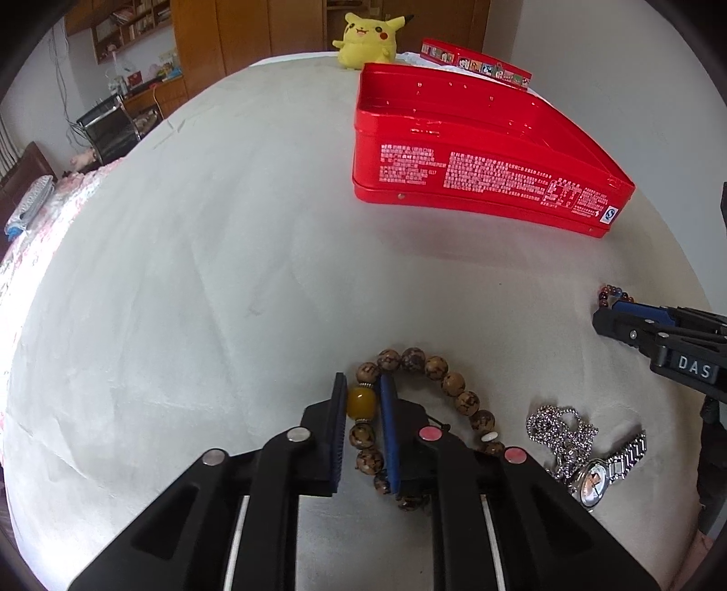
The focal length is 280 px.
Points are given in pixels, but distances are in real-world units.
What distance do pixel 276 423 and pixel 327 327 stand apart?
0.053 metres

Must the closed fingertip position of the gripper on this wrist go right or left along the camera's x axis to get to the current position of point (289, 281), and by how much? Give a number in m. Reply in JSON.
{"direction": "left", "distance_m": 0.041}

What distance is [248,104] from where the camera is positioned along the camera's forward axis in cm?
31.9

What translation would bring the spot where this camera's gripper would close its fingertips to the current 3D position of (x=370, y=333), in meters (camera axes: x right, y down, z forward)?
(0.004, -0.023, 0.006)

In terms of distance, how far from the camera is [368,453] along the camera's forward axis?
0.105m

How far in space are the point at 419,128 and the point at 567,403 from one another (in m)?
0.178

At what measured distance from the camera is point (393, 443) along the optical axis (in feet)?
0.246

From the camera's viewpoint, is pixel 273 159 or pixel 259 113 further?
pixel 259 113

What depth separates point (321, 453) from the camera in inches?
2.79

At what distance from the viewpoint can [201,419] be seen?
0.359ft

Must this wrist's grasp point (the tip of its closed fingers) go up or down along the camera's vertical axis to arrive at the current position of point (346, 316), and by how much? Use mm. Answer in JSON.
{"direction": "up", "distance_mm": 31}

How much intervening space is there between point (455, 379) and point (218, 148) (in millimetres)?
316

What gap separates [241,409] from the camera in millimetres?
114

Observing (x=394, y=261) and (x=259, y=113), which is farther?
(x=259, y=113)

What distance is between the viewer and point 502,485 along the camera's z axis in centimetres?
5.6

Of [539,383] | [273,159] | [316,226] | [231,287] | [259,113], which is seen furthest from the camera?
[259,113]

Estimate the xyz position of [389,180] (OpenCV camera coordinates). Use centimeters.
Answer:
(1.7, -8.6, 17.0)

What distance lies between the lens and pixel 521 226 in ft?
0.609

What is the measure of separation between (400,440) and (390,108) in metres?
0.375

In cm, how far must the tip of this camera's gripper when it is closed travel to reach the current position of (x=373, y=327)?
2.8

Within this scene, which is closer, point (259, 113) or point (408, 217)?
point (408, 217)

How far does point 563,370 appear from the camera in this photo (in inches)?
5.01

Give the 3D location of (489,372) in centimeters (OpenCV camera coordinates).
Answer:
(6.3, 3.1, 12.7)

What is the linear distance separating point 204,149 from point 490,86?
1.220 feet

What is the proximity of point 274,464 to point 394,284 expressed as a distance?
11.3 cm

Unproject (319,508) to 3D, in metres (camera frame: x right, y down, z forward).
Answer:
(-0.019, 0.083, 0.093)

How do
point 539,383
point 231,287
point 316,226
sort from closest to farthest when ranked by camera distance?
point 539,383, point 231,287, point 316,226
